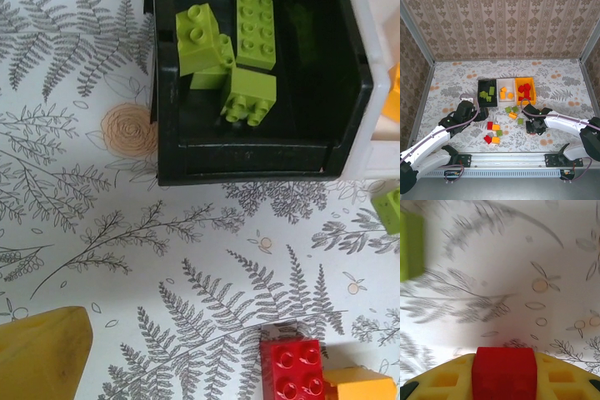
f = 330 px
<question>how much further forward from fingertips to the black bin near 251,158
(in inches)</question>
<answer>Roughly 4.6 in</answer>
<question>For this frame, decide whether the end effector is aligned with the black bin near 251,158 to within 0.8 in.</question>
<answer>Yes</answer>
